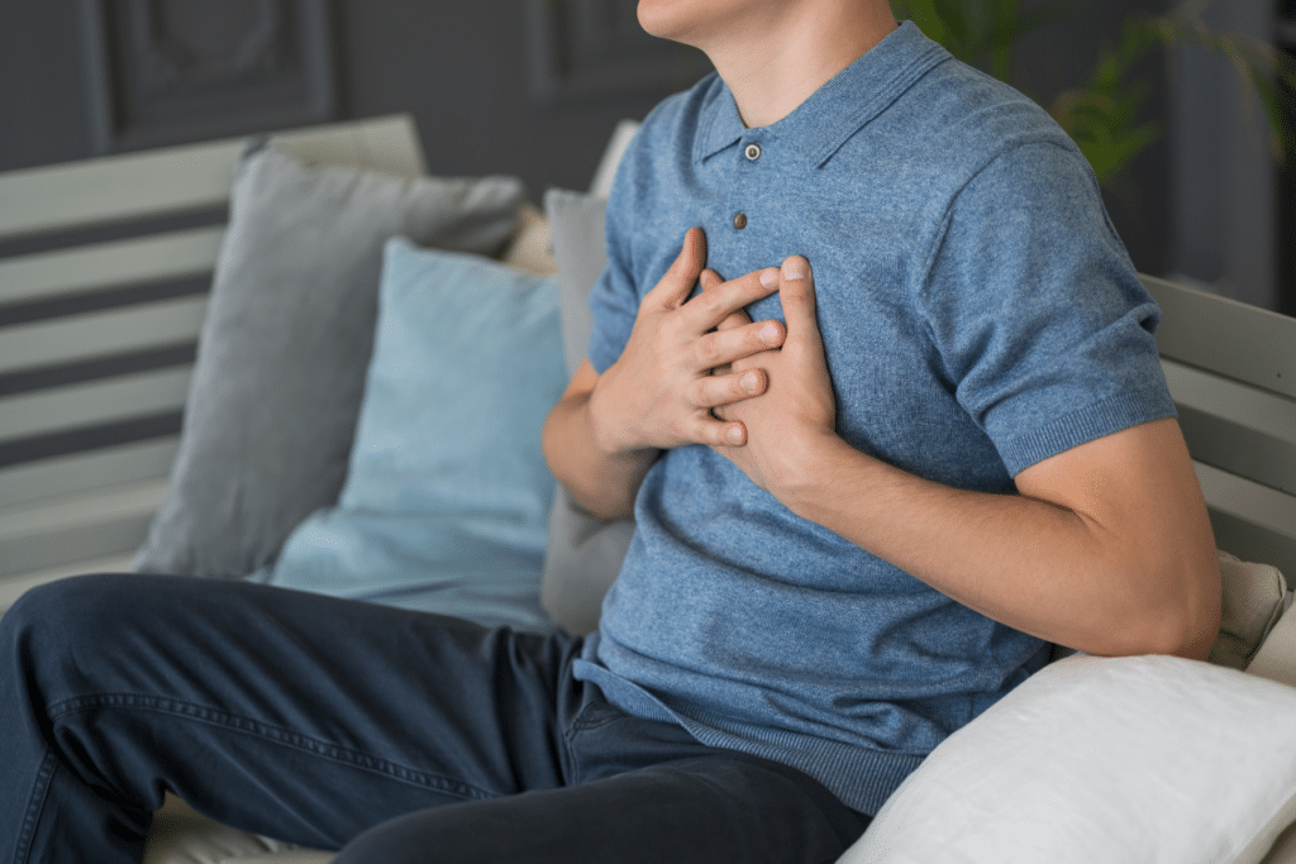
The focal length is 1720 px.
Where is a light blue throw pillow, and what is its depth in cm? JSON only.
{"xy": [443, 448], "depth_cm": 174.0}
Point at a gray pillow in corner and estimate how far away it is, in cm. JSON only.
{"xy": [572, 528], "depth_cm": 155.2}
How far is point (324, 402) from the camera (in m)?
1.878
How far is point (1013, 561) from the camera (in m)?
1.075
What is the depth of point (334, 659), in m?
1.273
